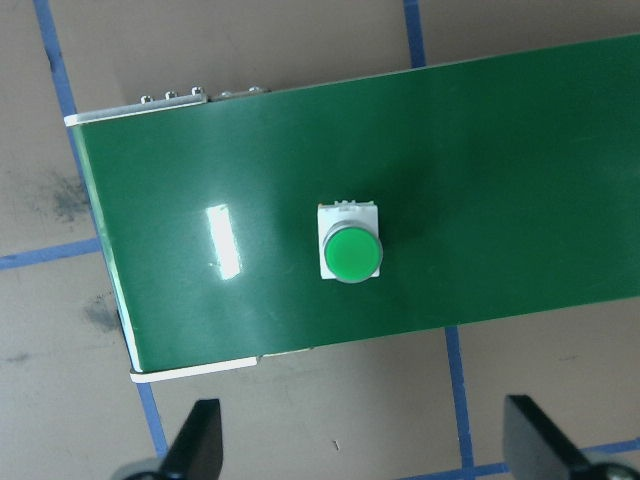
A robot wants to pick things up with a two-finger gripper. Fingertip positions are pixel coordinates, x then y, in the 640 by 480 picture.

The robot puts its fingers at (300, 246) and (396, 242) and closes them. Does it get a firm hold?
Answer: Yes

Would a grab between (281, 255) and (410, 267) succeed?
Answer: Yes

